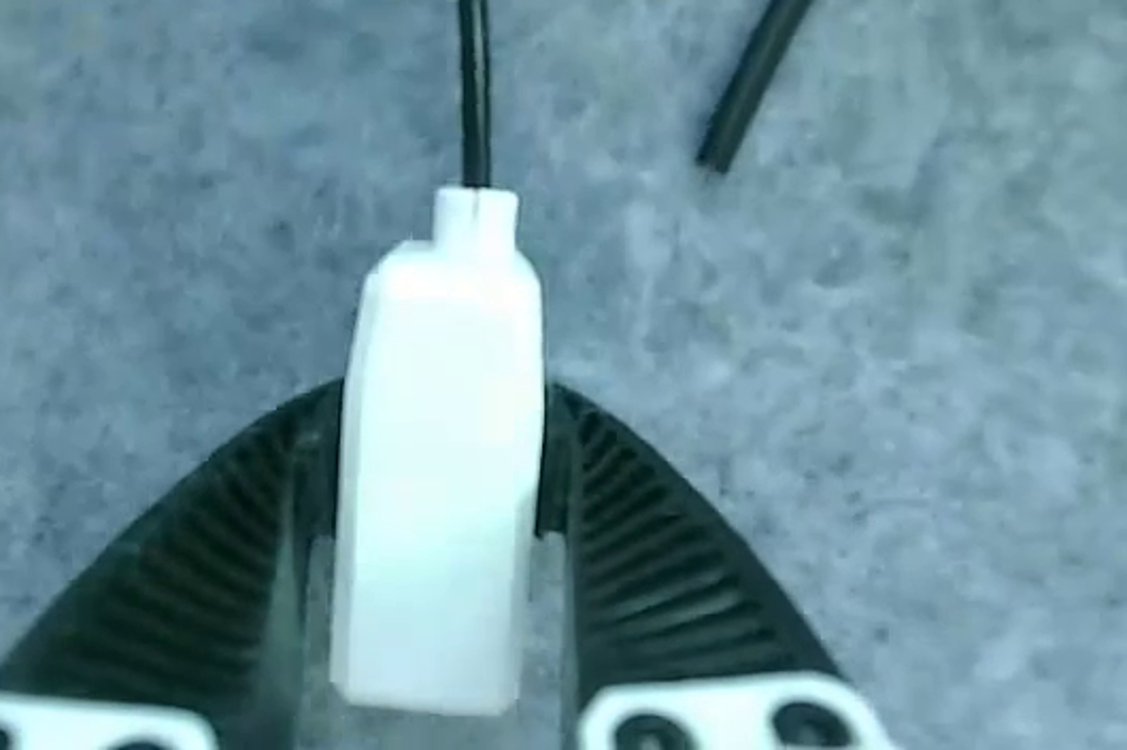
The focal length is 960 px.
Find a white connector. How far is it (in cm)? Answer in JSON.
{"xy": [439, 538], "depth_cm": 10.7}
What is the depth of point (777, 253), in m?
0.119
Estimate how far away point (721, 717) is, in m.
0.075
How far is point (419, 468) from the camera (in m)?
0.108
